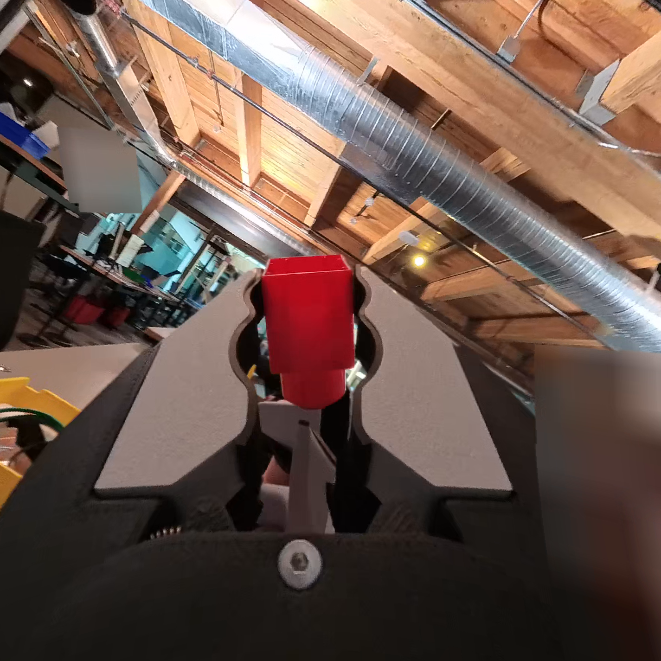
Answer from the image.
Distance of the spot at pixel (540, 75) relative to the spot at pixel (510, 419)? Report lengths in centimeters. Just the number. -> 290.6
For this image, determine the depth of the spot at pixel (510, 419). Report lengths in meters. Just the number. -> 0.078
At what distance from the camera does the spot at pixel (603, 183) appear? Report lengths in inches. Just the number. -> 89.5
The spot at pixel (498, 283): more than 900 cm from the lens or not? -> No
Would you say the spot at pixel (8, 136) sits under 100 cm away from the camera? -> No
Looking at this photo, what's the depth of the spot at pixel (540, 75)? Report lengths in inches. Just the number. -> 87.1
